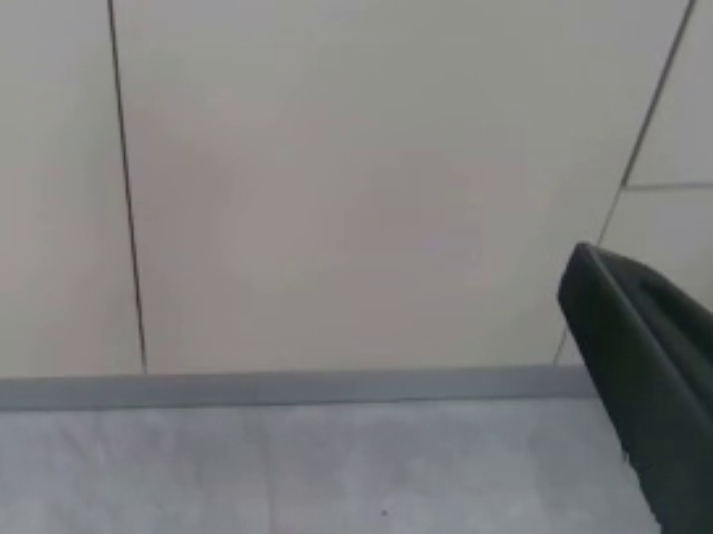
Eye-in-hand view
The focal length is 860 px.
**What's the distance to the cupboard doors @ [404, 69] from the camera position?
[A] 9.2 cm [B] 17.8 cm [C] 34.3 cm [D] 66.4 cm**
[D] 66.4 cm

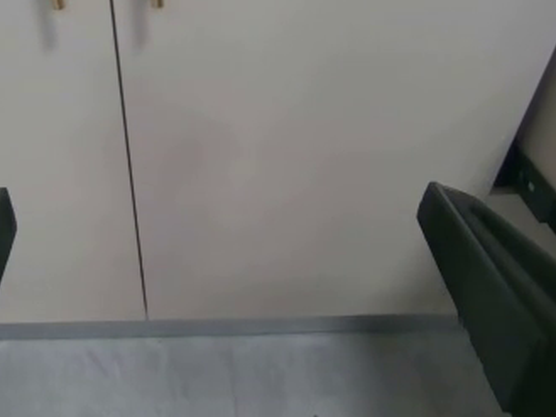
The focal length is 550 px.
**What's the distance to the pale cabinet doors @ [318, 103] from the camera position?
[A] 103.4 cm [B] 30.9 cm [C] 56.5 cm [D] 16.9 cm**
[C] 56.5 cm

